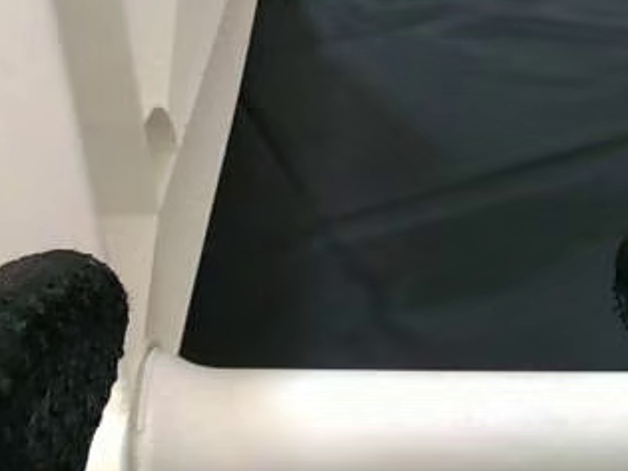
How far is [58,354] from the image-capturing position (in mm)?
82

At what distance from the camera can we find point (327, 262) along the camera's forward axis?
33.9 cm

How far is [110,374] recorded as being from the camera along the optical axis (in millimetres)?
99

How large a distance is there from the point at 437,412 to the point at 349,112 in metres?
0.263

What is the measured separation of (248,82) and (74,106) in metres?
0.334

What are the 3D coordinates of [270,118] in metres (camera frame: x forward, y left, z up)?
(0.448, 0.024, 0.065)

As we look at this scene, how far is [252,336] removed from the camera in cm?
30.6

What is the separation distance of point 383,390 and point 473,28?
14.71 inches

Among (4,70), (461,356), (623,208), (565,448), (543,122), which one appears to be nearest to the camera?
(4,70)

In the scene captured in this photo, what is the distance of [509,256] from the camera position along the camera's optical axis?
33.4cm

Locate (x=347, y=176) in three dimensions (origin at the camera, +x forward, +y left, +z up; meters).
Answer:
(0.394, -0.017, 0.029)

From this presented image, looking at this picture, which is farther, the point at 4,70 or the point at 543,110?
the point at 543,110

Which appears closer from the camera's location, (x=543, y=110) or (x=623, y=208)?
(x=623, y=208)

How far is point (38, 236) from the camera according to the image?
6.82 inches

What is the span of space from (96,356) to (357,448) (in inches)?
5.05

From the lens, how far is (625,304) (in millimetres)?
102

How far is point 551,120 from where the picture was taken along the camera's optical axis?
428mm

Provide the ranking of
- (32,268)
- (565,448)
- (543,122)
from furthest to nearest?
(543,122)
(565,448)
(32,268)

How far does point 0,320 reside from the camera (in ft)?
0.251

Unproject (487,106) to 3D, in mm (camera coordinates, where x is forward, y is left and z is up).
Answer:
(445, -96, 71)

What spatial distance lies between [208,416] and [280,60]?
1.105 ft

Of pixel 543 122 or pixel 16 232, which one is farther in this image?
pixel 543 122

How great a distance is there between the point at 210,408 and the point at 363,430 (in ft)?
0.131
